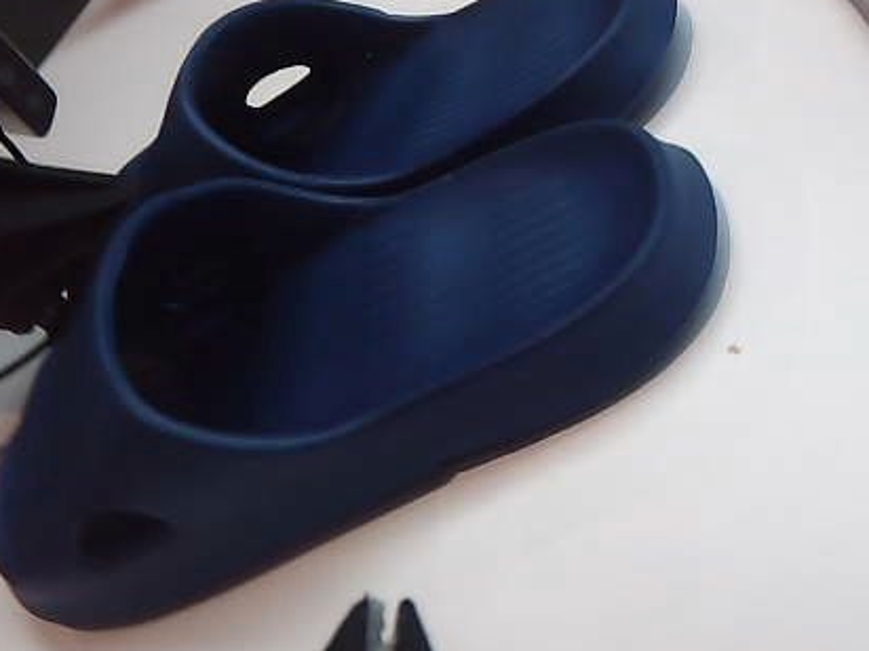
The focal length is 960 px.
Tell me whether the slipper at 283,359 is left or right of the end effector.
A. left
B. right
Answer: A. left
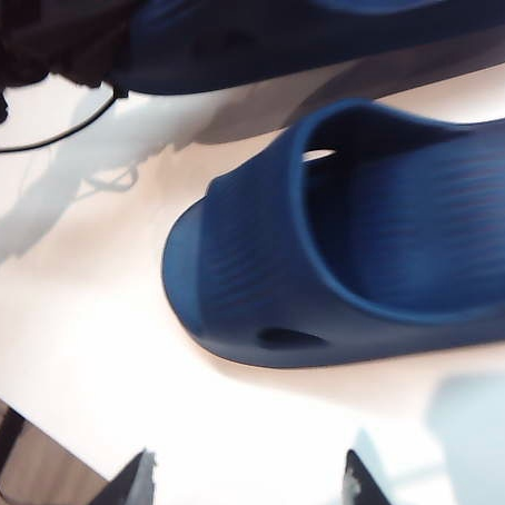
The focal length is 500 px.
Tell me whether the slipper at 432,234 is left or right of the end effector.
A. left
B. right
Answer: B. right
